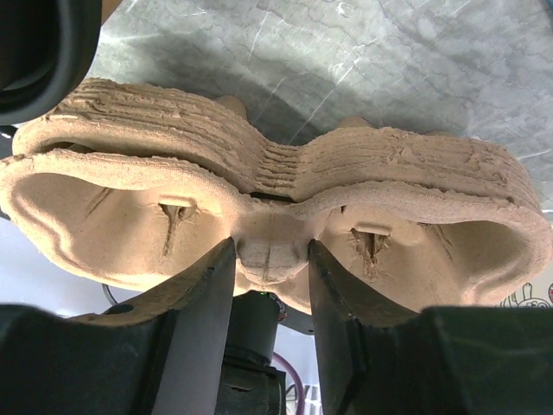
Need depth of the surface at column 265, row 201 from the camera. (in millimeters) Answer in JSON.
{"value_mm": 123}
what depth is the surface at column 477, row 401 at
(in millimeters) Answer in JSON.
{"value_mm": 28}
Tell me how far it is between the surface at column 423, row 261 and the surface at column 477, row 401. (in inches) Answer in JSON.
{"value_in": 6.2}
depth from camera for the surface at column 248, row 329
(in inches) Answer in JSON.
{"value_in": 10.6}
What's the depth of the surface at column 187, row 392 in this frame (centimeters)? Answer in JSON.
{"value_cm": 7.8}
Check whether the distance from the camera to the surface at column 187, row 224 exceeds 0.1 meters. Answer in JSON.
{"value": true}
